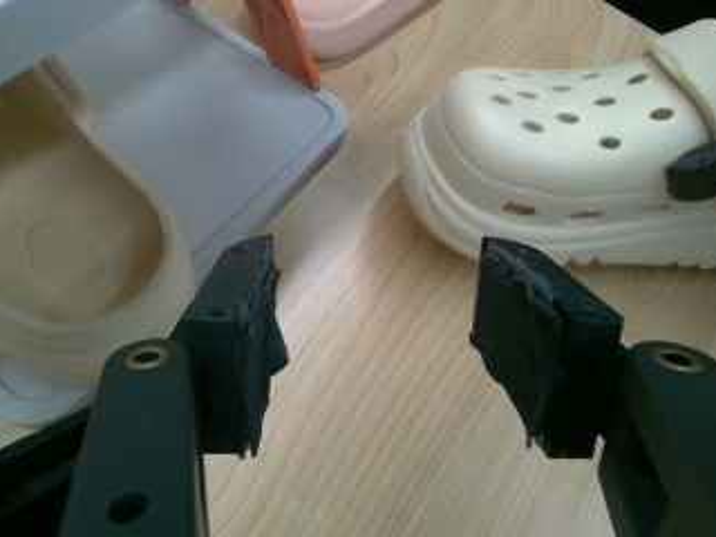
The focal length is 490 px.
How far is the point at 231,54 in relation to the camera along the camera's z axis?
0.993 feet

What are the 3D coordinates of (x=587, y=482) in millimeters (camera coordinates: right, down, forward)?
(111, 104, 241)

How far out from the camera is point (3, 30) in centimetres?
7.6

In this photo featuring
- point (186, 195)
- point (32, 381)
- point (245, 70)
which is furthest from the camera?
point (245, 70)

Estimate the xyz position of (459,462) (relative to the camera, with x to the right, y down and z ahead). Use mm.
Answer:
(47, 91, 231)

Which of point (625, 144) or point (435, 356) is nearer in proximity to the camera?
point (625, 144)

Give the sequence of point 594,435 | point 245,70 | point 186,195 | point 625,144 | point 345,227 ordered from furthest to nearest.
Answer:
point 245,70 → point 345,227 → point 186,195 → point 625,144 → point 594,435

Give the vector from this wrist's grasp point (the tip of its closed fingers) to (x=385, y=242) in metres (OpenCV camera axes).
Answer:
(0.012, -0.017, 0.166)

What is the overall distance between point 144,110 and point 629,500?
28.2 centimetres

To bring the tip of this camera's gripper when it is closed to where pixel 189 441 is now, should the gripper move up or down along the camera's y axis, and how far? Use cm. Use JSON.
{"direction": "down", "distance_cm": 1.8}

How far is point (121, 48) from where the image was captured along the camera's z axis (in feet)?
0.937

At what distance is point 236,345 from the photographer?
7.6cm

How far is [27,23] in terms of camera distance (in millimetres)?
79

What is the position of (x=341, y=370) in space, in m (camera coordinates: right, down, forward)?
(-0.009, 0.050, 0.238)

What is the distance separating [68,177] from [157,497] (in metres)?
0.196

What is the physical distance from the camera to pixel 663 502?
0.215ft

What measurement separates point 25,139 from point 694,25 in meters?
0.308

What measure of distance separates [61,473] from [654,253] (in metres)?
0.291

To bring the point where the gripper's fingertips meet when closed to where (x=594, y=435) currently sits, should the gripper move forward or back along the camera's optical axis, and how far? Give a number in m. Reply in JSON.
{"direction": "back", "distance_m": 0.030}

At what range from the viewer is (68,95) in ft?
0.611

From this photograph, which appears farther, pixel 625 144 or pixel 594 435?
pixel 625 144

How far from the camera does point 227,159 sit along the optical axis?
0.266 m

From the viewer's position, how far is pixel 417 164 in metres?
0.236

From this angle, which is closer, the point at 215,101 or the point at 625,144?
the point at 625,144

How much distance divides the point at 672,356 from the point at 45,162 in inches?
9.13

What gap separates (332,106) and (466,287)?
0.136 metres

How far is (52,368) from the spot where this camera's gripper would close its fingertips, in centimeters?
13.3
